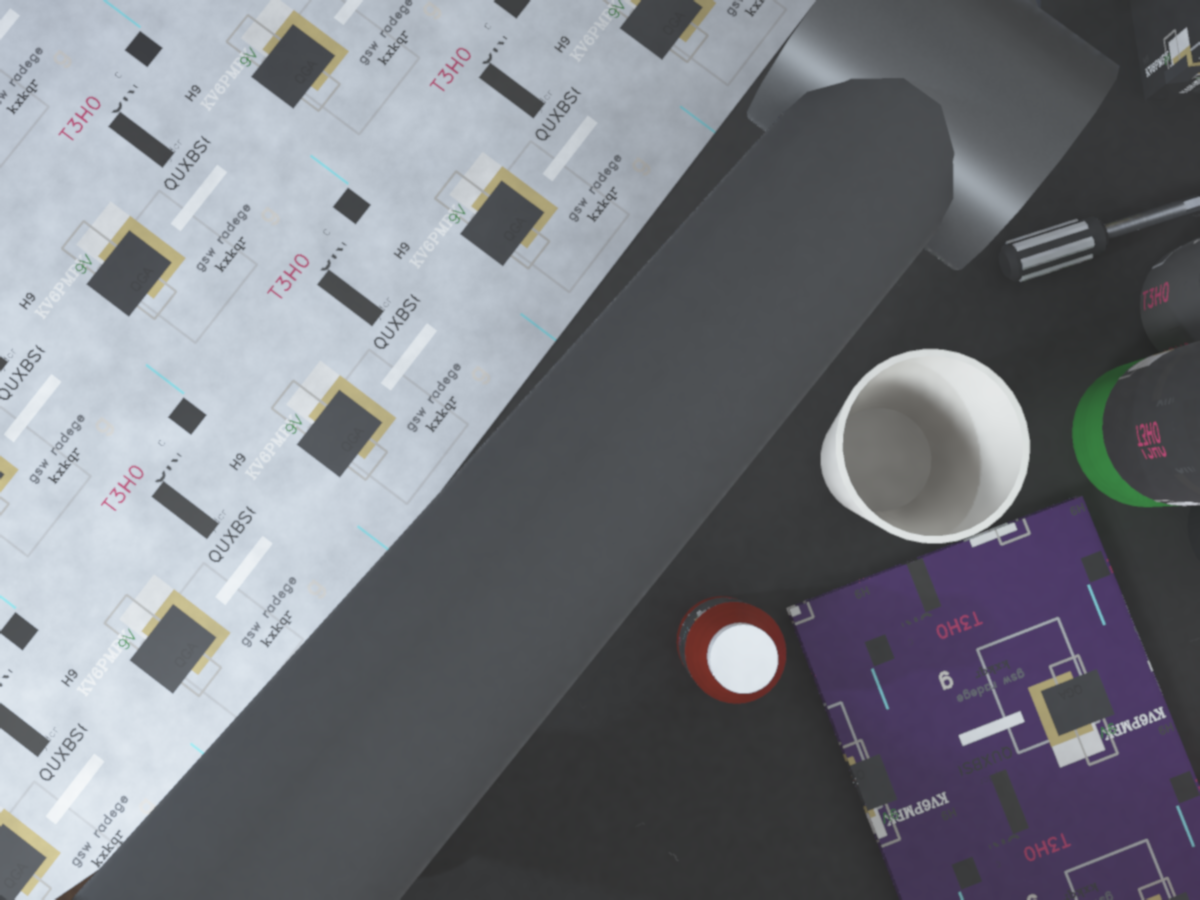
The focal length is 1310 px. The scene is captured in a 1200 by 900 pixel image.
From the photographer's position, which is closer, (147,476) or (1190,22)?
(1190,22)

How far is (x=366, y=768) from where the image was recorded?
0.274 m

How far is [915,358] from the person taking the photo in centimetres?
58.0

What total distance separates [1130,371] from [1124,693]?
0.164 meters

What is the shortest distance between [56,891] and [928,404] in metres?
1.061

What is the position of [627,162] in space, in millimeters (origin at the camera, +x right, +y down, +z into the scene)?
(28, -297, 1351)

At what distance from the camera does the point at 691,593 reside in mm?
679

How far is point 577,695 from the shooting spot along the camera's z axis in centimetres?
67.5

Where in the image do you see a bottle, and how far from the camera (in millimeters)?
(731, 649), 581 millimeters

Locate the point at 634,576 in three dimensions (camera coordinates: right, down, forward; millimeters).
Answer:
(8, 30, 307)

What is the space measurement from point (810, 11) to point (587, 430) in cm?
13.4

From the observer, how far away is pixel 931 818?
0.660 metres

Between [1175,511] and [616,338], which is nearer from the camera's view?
[616,338]

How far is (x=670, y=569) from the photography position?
67.9 cm

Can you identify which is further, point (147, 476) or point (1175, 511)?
point (147, 476)

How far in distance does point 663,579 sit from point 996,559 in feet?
0.559

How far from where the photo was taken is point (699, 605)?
661 millimetres

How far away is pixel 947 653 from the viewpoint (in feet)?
2.185
